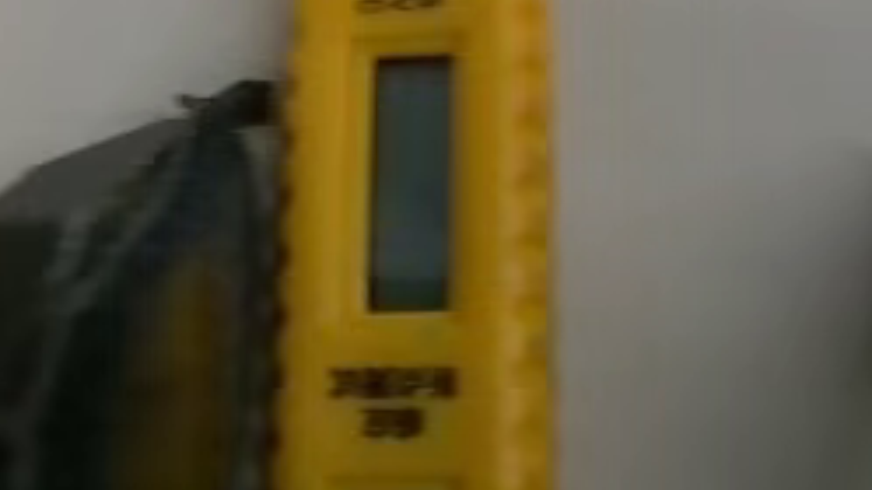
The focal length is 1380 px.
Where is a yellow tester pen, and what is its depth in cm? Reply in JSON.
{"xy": [411, 145], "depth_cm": 9.3}
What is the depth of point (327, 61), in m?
0.10
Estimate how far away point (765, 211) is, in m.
0.10
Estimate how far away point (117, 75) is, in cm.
10.2
